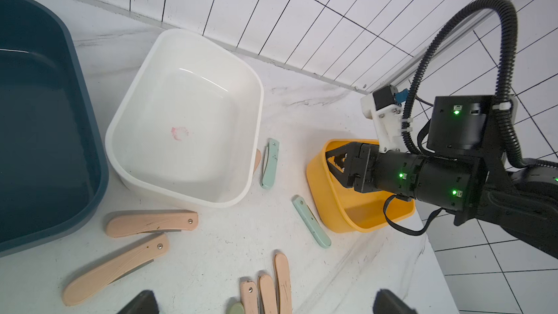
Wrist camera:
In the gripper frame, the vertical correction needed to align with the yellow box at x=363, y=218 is 201 millimeters down.
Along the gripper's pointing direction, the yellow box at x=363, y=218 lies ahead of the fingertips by 313 millimeters.
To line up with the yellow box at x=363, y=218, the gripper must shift right.
